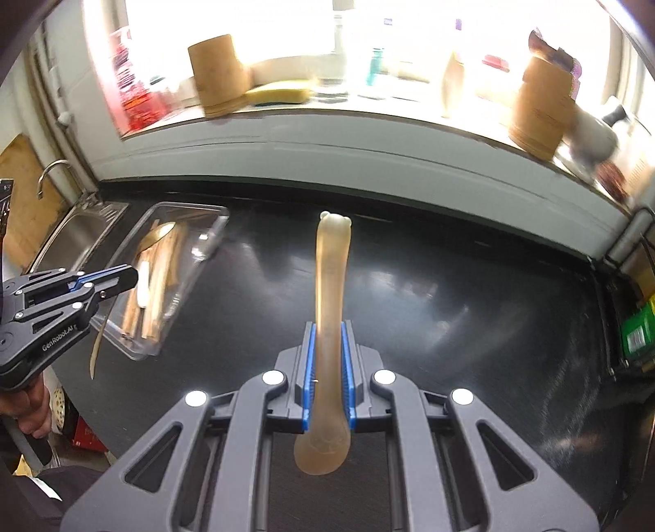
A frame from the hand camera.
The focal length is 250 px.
Q1. How far back from the lens is the surface at (462, 261)? Reply in plain English.
A1. The range from the camera to the surface at (462, 261) is 34.7 centimeters.

Q2. Is the surface at (196, 211) less than 30 centimeters away from where the picture was taken?
A2. no

Q3. For the log: distance between the surface at (196, 211) and the surface at (136, 321)? Reply in plain English.
A3. Going straight from the surface at (196, 211) to the surface at (136, 321) covers 21.6 centimeters.

Q4. Need depth of the surface at (401, 314) from the camera. Reply in plain English.
A4. The distance between the lens and the surface at (401, 314) is 30.5 centimeters.

Q5. How far away does the surface at (309, 118) sit from the point where this was shot? Reply in plain English.
A5. The camera is separated from the surface at (309, 118) by 31.1 centimeters.

Q6. Tell me the distance between the camera and the surface at (519, 294). Reply in plain English.
A6. From the viewpoint of this photo, the surface at (519, 294) is 30.6 centimeters away.

